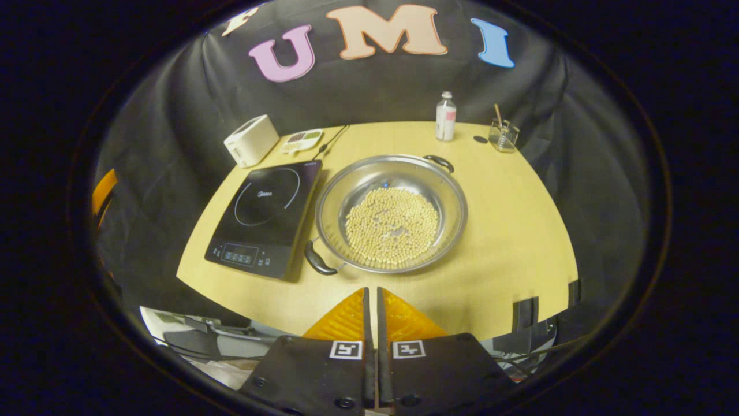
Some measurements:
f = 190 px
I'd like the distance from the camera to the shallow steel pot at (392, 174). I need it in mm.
The shallow steel pot at (392, 174) has a depth from the camera of 393 millimetres.

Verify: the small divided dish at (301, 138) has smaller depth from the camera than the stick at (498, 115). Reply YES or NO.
NO

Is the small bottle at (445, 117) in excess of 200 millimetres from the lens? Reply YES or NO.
YES

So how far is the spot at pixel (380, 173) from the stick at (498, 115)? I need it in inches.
The Euclidean distance from the spot at pixel (380, 173) to the stick at (498, 115) measures 20.1 inches.

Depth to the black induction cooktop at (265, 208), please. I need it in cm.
The black induction cooktop at (265, 208) is at a depth of 37.7 centimetres.

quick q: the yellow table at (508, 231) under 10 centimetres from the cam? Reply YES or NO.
NO

